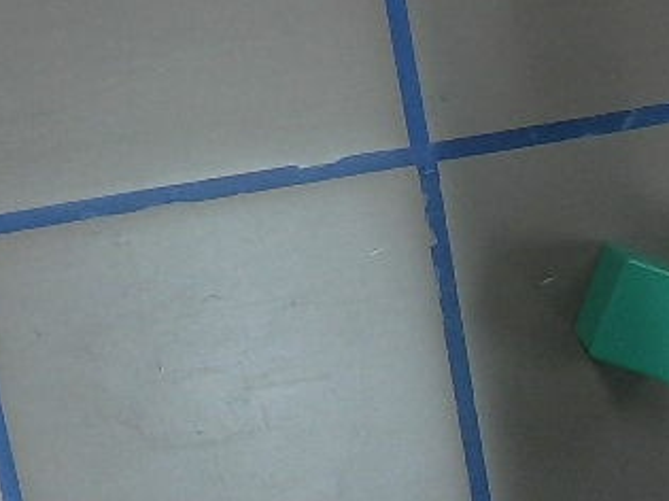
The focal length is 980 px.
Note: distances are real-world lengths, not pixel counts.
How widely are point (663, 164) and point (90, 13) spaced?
0.291 meters

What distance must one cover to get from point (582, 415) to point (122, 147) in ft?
0.882

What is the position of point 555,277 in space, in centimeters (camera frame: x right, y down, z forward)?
(11.1, 1.3, 49.1)

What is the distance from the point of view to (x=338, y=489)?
0.518 metres

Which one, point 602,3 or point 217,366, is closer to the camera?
point 602,3

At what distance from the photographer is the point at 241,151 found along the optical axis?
49.0cm

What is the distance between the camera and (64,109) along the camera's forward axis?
493 mm

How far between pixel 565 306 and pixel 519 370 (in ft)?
0.133

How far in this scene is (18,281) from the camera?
0.510m

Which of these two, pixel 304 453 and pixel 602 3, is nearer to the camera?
pixel 602 3

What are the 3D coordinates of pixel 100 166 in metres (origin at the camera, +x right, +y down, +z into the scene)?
(-0.115, -0.042, 0.497)

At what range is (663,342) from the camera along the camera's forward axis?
44.0cm

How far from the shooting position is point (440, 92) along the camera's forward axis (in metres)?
0.479

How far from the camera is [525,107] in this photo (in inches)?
18.78

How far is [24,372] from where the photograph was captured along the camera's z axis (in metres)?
0.518

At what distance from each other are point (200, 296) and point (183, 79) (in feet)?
0.356

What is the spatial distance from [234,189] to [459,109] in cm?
11.9

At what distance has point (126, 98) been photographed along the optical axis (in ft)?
1.607

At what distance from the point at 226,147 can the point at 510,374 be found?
18.4 cm

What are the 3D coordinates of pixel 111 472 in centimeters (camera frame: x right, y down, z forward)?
(-11.4, 11.4, 52.5)
